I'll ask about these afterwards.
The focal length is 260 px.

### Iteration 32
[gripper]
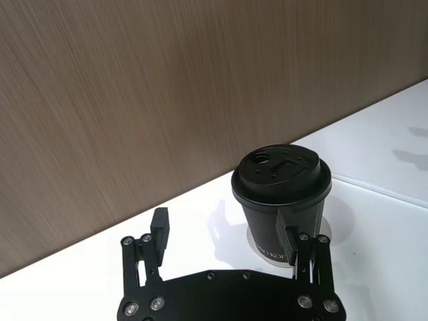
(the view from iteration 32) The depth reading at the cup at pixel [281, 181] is 20.3 centimetres.

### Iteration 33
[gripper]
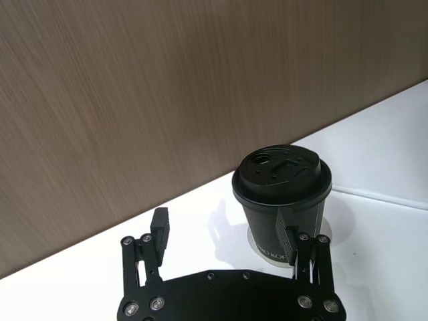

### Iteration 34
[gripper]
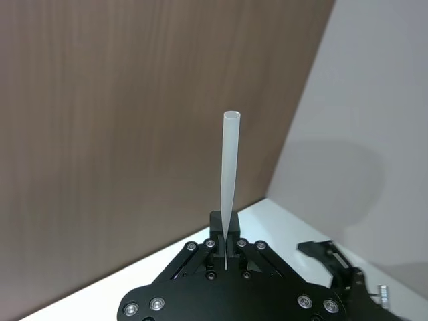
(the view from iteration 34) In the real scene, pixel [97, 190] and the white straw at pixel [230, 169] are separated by 28.2 centimetres, point to point.

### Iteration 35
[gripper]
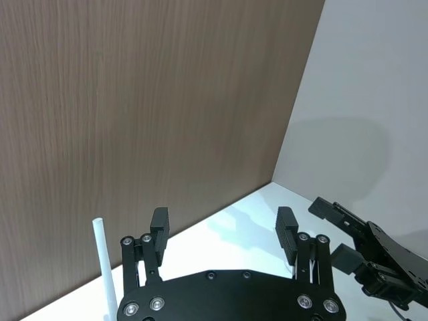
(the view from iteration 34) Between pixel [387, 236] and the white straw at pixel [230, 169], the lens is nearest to the white straw at pixel [230, 169].
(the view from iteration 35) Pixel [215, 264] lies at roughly 48.0 centimetres from the camera.
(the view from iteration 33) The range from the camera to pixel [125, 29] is 29.5 centimetres.
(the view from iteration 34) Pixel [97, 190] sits 36.4 centimetres from the camera.
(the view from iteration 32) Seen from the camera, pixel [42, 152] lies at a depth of 30.6 centimetres.
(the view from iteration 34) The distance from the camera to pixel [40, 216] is 32.0 centimetres.
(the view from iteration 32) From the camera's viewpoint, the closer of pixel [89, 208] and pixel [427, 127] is pixel [89, 208].
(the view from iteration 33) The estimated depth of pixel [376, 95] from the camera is 54.3 centimetres.
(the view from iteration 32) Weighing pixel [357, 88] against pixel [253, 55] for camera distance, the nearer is pixel [253, 55].
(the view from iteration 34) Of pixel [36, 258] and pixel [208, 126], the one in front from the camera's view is pixel [36, 258].
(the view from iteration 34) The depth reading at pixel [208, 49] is 39.1 centimetres.
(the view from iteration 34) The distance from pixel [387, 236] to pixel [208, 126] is 50.0 centimetres.
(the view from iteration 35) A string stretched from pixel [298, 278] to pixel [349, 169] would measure 62.5 centimetres.
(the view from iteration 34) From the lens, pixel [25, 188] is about 29.2 centimetres away.
